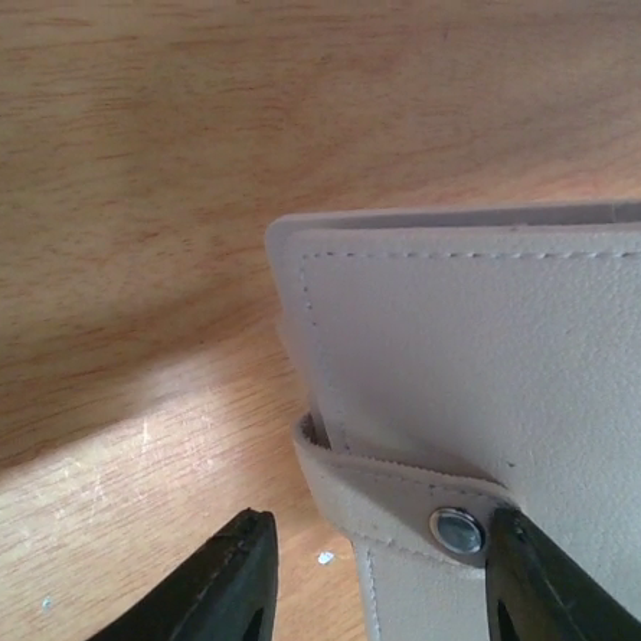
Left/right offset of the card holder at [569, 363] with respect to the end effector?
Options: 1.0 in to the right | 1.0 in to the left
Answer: 1.0 in to the right
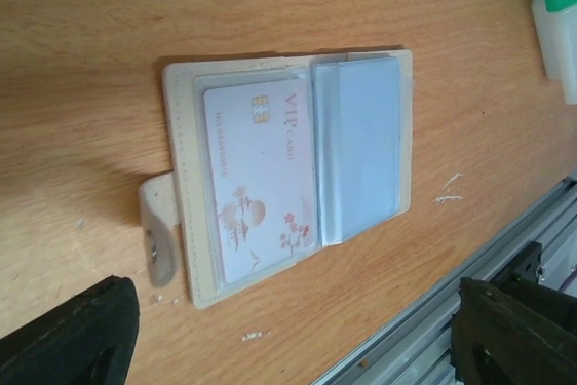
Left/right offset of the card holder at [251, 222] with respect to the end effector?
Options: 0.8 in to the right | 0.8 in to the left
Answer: 0.8 in to the left
